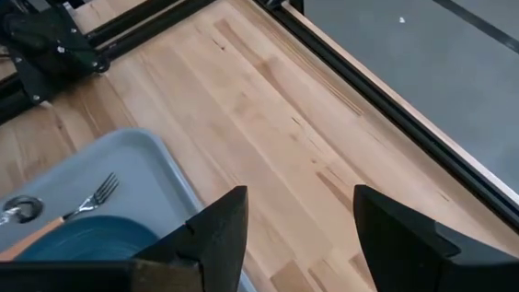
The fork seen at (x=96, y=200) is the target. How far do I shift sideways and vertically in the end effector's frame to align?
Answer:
It's 27.2cm left and 16.9cm down.
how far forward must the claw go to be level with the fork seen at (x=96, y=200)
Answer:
The fork seen at (x=96, y=200): 28.1cm.
